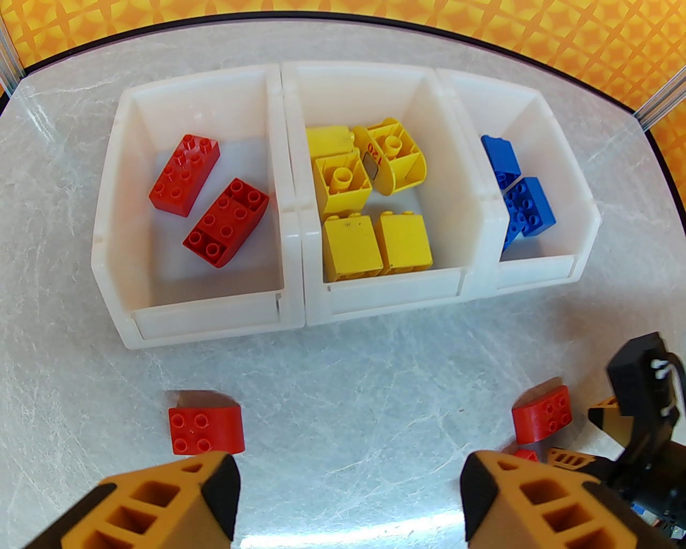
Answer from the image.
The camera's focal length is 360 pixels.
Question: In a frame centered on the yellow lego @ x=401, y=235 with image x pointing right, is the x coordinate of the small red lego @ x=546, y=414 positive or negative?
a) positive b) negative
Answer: a

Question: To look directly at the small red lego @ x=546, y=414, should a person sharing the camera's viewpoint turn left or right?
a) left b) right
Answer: b

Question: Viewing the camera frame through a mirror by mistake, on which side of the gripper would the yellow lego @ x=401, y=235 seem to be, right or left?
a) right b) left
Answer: b

